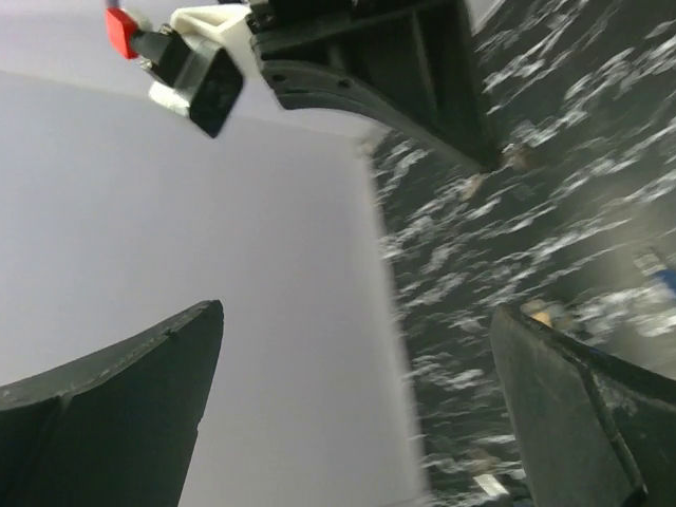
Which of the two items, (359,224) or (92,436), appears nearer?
(92,436)

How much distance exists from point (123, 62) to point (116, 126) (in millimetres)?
112

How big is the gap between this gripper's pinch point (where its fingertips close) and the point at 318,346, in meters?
0.756

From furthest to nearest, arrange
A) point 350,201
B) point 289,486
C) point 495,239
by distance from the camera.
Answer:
point 350,201, point 289,486, point 495,239

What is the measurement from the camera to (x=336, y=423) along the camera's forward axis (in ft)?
2.761

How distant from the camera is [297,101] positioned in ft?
0.795

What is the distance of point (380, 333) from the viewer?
0.925 metres

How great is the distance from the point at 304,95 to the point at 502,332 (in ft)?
0.515

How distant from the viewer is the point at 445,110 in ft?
0.713

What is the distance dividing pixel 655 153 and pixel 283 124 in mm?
748

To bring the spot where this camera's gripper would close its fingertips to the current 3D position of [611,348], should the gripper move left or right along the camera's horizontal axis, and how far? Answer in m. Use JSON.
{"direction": "right", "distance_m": 0.309}

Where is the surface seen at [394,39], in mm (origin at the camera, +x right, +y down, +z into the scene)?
(26, -99, 211)

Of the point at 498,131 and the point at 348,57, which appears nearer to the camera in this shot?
the point at 348,57

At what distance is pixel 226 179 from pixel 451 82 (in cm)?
77.2

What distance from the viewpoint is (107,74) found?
844 mm

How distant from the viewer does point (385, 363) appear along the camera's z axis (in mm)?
902

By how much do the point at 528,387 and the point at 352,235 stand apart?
918 millimetres

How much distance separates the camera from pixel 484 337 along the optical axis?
0.677 metres

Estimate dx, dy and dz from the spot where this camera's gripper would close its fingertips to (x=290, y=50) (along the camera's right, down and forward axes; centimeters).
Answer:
(-2.6, -11.1, 6.0)

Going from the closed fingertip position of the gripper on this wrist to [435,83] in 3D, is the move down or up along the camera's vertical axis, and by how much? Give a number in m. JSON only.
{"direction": "up", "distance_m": 0.100}

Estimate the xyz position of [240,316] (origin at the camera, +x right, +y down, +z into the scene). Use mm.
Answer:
(-175, 114, 836)

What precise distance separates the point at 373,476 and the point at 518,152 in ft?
2.037

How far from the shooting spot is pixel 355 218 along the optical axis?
1046 mm

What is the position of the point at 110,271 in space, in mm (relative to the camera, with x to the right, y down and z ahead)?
(-370, 30, 761)

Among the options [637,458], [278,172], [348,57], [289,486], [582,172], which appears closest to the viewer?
[637,458]

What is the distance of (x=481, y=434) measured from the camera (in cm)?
67.0

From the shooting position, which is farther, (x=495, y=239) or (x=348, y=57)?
(x=495, y=239)
